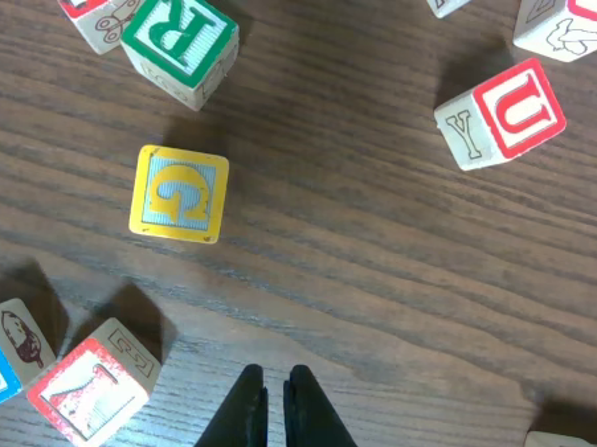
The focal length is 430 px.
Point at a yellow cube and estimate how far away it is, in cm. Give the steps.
Pixel: (182, 176)
Edges: (133, 187), (224, 201)
Apparent span = √((224 - 133)² + (201 - 187)²) = 92 px
True span ≈ 3.0 cm
Distance from the camera = focal length × true span / apparent span = 430 × 3.0 / 92 = 14.0 cm
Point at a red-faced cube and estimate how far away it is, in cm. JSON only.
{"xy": [567, 28], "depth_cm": 16.7}
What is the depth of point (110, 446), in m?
0.175
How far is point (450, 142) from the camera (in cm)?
18.4
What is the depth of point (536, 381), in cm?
19.6
